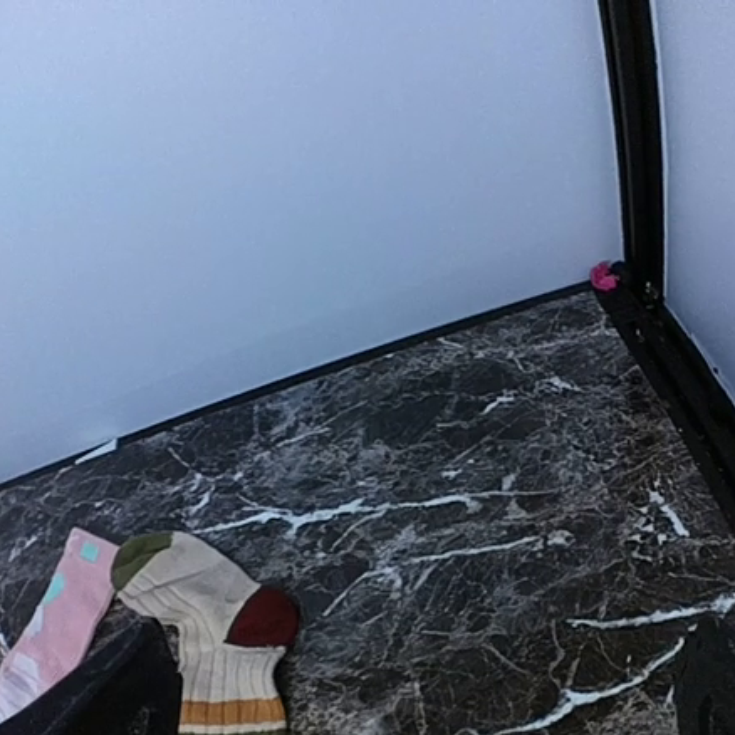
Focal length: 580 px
depth to the pink sock at <49, 650>	15 in
fingertips → the striped sock at <235, 625>	12 in
required lateral move for the pink sock at <49, 650>	left
